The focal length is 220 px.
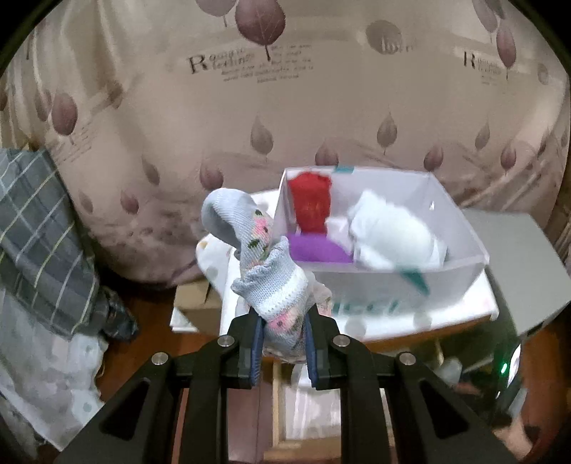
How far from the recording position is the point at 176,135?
414 mm

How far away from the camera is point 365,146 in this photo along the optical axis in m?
0.462

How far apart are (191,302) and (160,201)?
1.038 feet

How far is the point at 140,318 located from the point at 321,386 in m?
1.092

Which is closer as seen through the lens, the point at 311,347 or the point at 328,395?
the point at 311,347

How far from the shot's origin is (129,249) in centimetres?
62.9

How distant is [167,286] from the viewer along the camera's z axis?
0.709 meters

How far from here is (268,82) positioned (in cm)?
35.2

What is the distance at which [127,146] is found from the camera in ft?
1.315

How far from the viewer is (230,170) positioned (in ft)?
1.708

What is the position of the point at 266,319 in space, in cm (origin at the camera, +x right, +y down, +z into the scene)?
(-0.8, 3.4, 9.3)

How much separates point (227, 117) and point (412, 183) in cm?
40.5

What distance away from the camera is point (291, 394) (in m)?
0.394

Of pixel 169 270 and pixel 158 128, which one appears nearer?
pixel 158 128

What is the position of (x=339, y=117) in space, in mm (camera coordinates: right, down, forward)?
(118, -269, 410)

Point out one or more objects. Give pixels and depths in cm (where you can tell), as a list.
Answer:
- open white shoe box (460,257)
- leaf-print curtain (250,107): 39.6 cm
- light blue knitted sock (262,270): 8.9 cm

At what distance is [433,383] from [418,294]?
23.0 centimetres

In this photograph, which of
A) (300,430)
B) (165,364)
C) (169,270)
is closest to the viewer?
(165,364)
